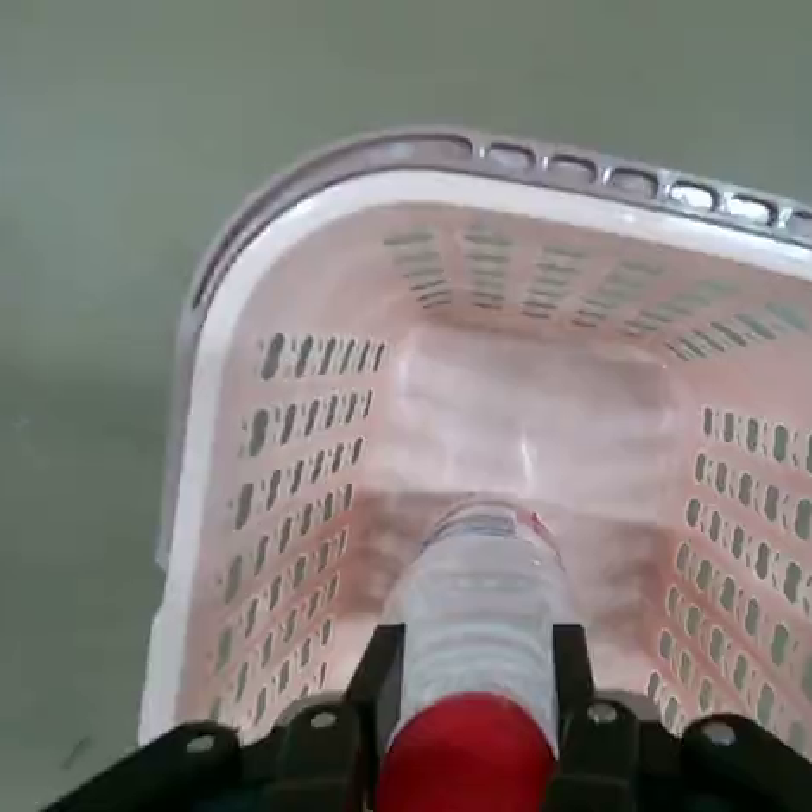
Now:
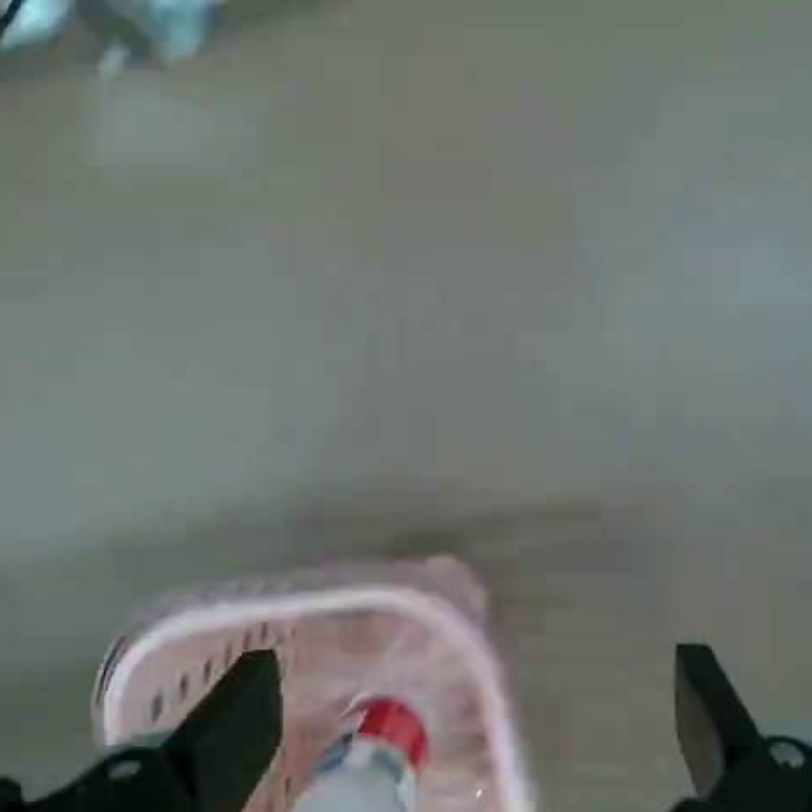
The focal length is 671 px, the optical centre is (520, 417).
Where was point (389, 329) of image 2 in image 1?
out of view
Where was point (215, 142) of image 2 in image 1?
out of view
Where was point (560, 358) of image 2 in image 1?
out of view
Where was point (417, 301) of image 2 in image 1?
out of view
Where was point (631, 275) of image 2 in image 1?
out of view
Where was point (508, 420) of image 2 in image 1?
out of view
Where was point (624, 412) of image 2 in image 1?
out of view
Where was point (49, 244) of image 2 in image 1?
out of view
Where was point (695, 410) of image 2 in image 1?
out of view
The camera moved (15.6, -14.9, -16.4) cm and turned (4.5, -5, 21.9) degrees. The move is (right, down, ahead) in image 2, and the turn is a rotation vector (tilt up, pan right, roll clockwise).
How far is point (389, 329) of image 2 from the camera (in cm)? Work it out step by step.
In image 1: out of view, so can't triangulate
Estimated depth ≈ 48.7 cm
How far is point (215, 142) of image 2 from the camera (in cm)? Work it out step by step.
In image 1: out of view, so can't triangulate
Estimated depth ≈ 48.7 cm
